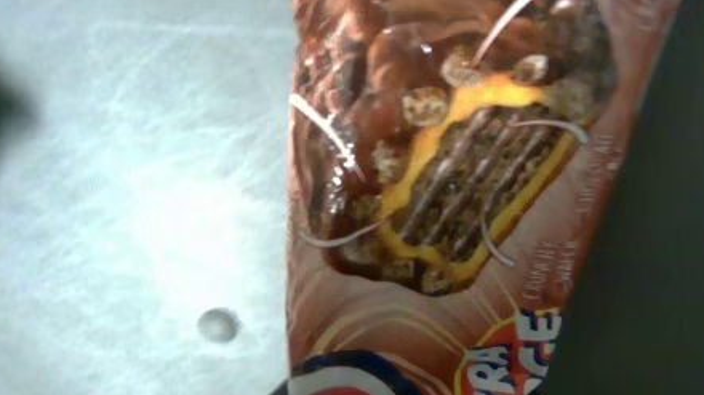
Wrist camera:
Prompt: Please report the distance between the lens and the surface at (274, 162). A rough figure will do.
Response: 0.08 meters

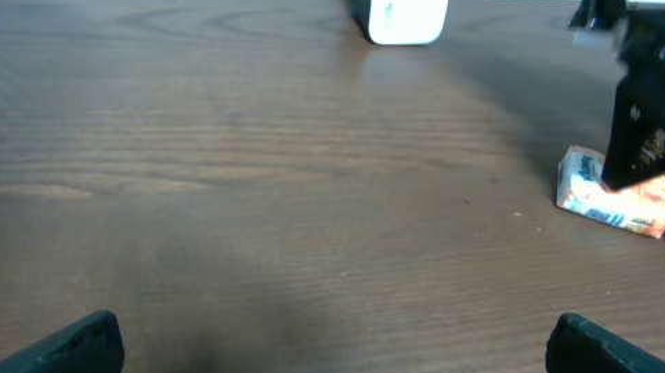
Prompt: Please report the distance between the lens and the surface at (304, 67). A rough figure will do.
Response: 0.44 meters

